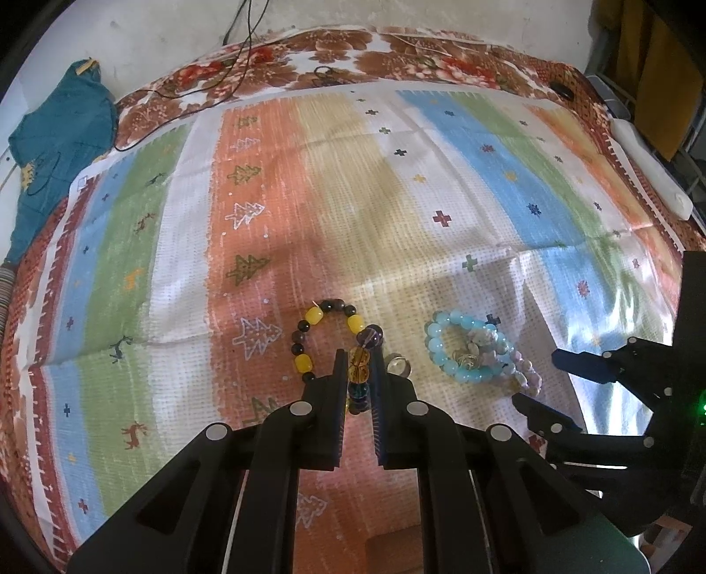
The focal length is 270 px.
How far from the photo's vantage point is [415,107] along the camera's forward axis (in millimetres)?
371

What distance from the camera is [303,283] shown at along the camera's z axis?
0.221 meters

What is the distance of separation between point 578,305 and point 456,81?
56.6 centimetres

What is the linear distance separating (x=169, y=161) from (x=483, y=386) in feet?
1.568

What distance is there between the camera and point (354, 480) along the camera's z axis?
0.157m

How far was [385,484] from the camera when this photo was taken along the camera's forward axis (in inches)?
6.15

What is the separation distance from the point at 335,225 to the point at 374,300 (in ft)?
0.275

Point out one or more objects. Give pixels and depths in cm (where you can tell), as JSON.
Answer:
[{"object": "teal garment", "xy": [58, 133]}, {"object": "striped cloth", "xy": [309, 186], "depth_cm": 27.4}, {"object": "multicoloured glass-bead bracelet", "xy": [358, 373]}, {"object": "white roll", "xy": [653, 172]}, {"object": "silver ring", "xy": [397, 365]}, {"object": "yellow-and-dark bead bracelet", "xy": [311, 342]}]

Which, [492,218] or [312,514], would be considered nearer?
[312,514]

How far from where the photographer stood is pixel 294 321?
0.210 m

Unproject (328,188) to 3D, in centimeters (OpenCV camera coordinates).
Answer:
(-3.1, -10.8, 27.1)

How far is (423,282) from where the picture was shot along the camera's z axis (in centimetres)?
22.3

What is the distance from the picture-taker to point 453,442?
0.199 feet

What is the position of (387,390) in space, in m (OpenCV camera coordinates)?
(0.010, 0.034, 0.088)

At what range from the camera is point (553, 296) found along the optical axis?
21.7 cm

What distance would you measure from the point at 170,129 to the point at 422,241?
0.494 metres

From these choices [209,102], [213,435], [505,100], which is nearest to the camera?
[213,435]

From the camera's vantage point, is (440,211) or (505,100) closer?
(440,211)
